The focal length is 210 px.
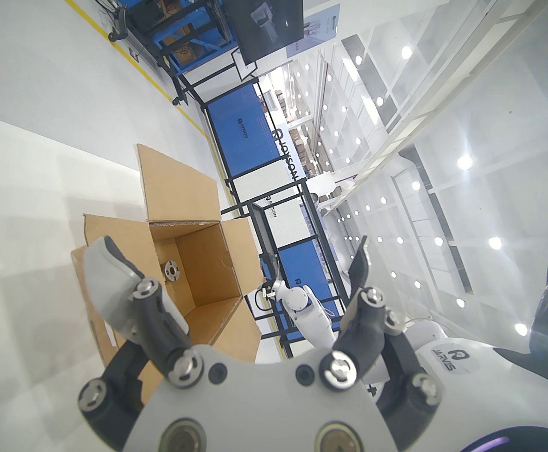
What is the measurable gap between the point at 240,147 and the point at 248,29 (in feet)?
5.02

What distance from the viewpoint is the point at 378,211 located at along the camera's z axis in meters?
5.75

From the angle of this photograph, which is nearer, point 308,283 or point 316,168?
point 308,283

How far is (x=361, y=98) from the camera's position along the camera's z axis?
4390mm

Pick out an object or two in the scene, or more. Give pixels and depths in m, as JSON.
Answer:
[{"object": "flange", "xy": [173, 269], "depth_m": 0.534}, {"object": "box", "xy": [189, 256], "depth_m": 0.612}]

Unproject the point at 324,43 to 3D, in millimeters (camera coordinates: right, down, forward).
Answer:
(1016, -3013, 3148)

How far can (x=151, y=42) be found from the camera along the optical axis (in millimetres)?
2023

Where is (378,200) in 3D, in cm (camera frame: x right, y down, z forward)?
(326.3, -82.6, 565.3)

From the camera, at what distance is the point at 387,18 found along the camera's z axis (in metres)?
2.94

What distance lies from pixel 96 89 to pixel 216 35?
1.89 meters

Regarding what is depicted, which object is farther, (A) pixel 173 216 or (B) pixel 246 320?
(B) pixel 246 320

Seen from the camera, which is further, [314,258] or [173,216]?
[314,258]

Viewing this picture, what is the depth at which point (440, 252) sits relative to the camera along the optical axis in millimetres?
4486

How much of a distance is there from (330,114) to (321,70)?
3.482 feet

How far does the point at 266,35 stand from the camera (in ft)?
7.28

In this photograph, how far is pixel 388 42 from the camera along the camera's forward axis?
3618 millimetres

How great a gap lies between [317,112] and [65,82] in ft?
18.34

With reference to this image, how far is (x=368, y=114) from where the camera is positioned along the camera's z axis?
4434 mm
